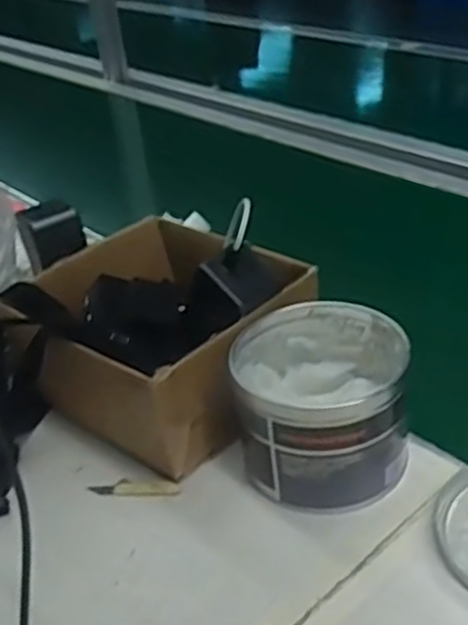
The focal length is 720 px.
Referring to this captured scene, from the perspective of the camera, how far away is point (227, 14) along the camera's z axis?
7.052ft

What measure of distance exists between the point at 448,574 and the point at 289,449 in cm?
13.3

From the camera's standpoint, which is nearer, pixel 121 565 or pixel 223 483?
pixel 121 565

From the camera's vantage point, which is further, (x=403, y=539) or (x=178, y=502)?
(x=178, y=502)

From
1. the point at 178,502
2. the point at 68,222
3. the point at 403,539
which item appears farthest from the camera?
the point at 68,222

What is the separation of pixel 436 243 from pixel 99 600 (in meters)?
0.65

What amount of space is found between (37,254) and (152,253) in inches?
4.26

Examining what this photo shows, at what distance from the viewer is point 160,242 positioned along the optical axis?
70.9 centimetres

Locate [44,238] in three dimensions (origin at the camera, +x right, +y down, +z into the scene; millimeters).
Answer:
(-175, -66, 683)

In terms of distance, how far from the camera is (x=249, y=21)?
2144mm

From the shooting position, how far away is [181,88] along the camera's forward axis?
1.51 m

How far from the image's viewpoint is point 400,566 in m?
0.46

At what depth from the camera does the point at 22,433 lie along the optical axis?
1.990 feet

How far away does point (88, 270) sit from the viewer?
0.66 m

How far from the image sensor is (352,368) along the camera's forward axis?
0.58 meters

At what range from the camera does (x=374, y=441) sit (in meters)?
0.49

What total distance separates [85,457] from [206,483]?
0.11m

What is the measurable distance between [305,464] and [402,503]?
8.1 cm

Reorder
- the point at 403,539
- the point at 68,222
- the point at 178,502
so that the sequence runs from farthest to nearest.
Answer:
the point at 68,222
the point at 178,502
the point at 403,539

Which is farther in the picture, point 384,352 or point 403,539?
point 384,352

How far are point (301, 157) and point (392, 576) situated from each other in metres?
0.74

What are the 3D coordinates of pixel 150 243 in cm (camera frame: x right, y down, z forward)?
(-7.9, -6.4, 70.2)

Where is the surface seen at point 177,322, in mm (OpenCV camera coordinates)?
(-48, 11, 625)
